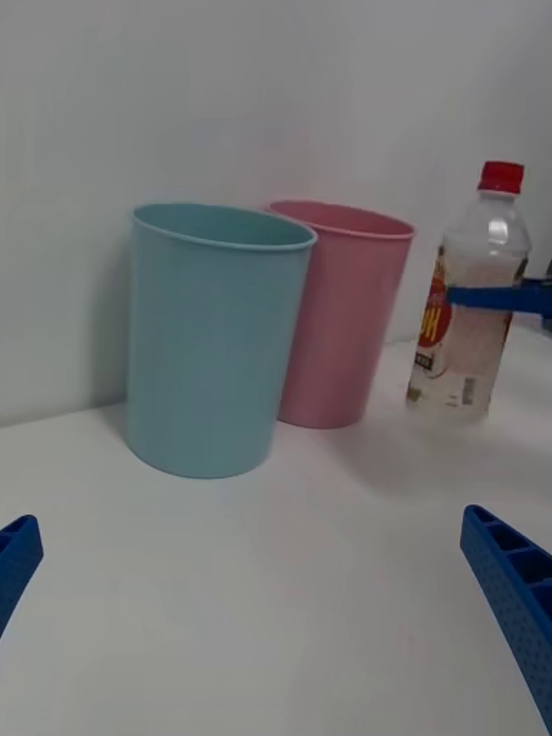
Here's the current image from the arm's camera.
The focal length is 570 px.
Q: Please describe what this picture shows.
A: A light teal bin and a pink bin stand on a white surface against a pale wall, with a clear red-capped bottle held by a blue gripper finger at the right and two blue jaws at the lower edges.
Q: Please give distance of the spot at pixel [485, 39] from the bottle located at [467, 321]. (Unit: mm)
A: Roughly 444 millimetres
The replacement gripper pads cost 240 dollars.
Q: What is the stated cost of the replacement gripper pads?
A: 240 dollars
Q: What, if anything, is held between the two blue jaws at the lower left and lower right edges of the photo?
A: Nothing is held between those two jaws.
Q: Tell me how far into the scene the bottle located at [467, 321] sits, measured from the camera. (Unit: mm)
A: Roughly 534 millimetres
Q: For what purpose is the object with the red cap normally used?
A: Holding a drink
